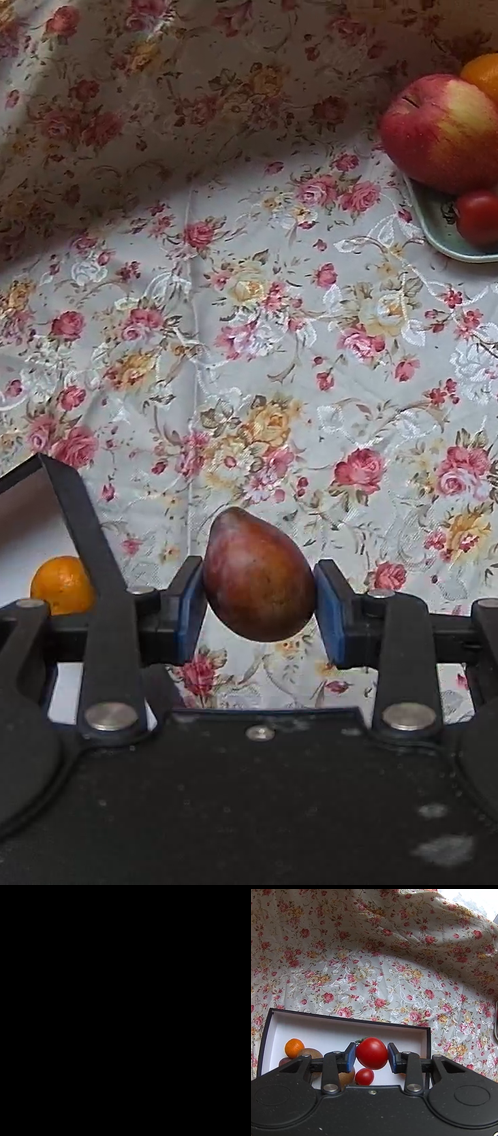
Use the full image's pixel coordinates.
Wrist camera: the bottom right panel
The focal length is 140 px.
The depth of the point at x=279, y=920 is 23.5 centimetres.
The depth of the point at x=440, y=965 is 34.7 centimetres.
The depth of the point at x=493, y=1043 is 28.1 centimetres.
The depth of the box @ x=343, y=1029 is 26.4 centimetres.
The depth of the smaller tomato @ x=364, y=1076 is 21.4 centimetres.
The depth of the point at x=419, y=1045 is 26.5 centimetres.
